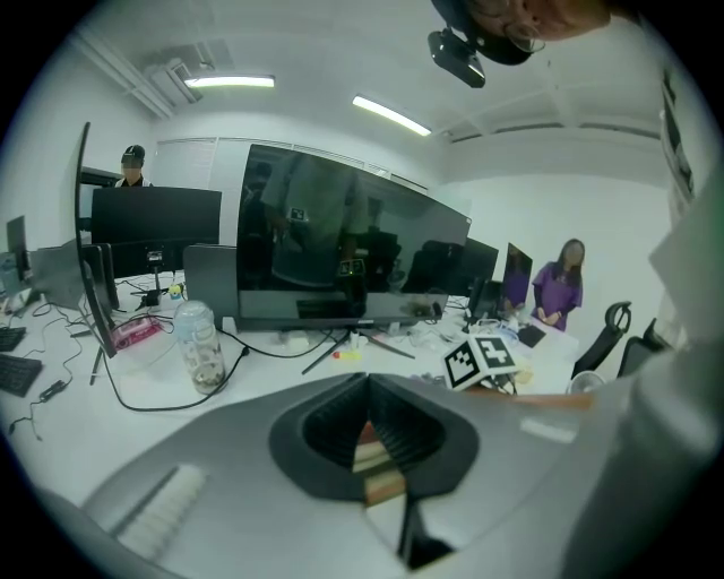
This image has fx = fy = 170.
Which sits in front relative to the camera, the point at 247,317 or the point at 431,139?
point at 247,317
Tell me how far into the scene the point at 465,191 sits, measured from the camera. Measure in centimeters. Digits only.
272.4
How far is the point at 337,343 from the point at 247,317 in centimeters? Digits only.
25.5
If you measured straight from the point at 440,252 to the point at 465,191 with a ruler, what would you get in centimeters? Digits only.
329.2
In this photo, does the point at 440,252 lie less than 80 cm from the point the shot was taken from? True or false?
true
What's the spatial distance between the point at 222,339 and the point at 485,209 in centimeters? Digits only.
351.5
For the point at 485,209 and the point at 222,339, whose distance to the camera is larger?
point at 485,209
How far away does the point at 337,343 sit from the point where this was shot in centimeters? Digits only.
48.3
